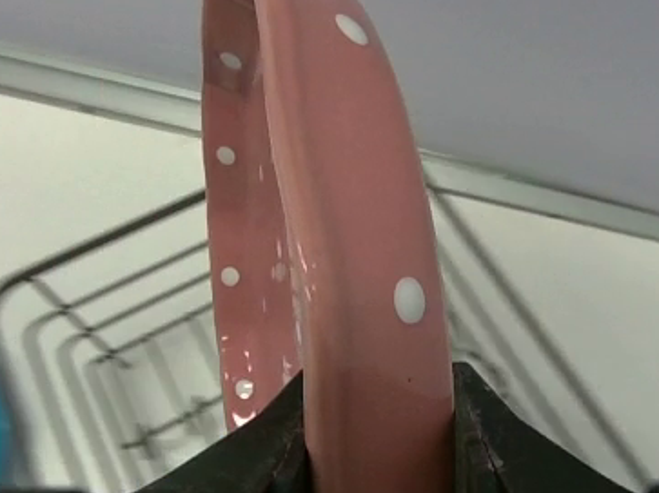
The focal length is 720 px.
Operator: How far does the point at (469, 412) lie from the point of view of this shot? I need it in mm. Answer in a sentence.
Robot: Seen from the camera, the point at (469, 412) lies at a depth of 106mm.
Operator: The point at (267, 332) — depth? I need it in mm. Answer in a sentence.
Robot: From the lens, the point at (267, 332) is about 257mm away.
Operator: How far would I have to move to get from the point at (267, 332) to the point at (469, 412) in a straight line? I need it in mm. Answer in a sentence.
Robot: In the real scene, the point at (267, 332) and the point at (469, 412) are separated by 157mm, point to point.
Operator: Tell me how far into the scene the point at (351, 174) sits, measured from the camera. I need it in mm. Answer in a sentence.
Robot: The camera is separated from the point at (351, 174) by 104mm.
